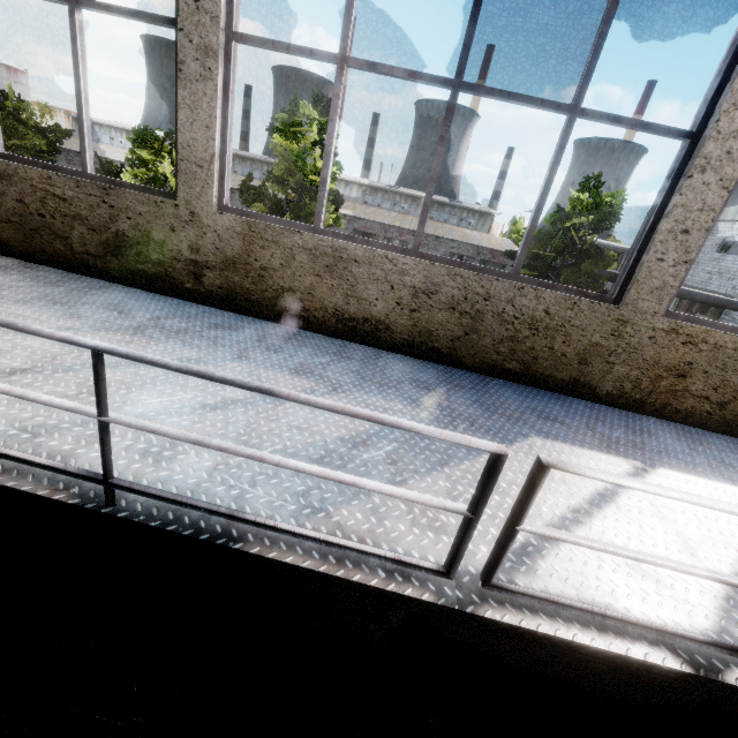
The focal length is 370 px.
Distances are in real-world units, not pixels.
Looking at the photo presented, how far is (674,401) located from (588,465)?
1.75 meters

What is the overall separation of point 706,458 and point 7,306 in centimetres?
558

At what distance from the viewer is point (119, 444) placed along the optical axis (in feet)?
5.68

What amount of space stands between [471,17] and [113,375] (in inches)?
138

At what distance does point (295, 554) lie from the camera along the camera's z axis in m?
1.41

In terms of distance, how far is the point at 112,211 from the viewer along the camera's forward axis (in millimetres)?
3492

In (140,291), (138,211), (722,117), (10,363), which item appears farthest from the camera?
(140,291)

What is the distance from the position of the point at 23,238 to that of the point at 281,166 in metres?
16.3

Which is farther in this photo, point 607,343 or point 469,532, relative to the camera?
point 607,343

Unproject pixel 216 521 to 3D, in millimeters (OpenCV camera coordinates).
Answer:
(-605, 605, 1461)

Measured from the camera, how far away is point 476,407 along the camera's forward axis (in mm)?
2920

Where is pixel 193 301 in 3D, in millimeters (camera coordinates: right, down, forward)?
(-1777, -682, 3729)

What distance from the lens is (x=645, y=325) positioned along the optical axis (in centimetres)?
326

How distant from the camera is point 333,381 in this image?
2809 millimetres

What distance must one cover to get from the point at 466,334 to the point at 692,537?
211 cm

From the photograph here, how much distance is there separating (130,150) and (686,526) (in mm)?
24379

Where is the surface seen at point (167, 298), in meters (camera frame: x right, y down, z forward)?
(-2.02, -0.71, 3.71)

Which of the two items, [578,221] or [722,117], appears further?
[578,221]

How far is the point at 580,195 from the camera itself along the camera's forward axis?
17.5 metres

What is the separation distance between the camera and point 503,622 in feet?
4.39

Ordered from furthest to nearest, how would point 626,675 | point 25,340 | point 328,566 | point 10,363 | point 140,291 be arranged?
point 626,675
point 140,291
point 25,340
point 10,363
point 328,566

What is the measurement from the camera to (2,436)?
1.63m

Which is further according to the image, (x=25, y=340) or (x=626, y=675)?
(x=626, y=675)
